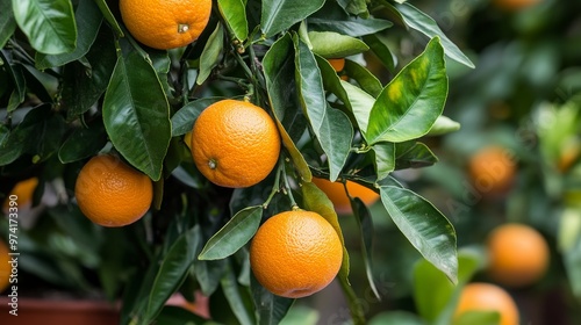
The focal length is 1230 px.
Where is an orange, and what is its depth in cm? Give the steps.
Pixel: (295, 253)
Edges: (250, 266), (341, 242)
Apparent size = sqrt((341 - 250)^2 + (266 - 242)^2) = 94 px
Real size ≈ 7.1 cm
Depth = focal length * real size / apparent size = 1230 * 7.1 / 94 = 92.9 cm
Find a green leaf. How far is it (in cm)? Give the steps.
Pixel: (286, 100)
Edges: (274, 42), (301, 178)
Apparent size = sqrt((301 - 274)^2 + (178 - 42)^2) = 139 px
Real size ≈ 10.5 cm
Depth = focal length * real size / apparent size = 1230 * 10.5 / 139 = 92.9 cm
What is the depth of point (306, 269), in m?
0.921
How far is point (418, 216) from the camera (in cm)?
96.2
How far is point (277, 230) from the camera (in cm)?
92.8
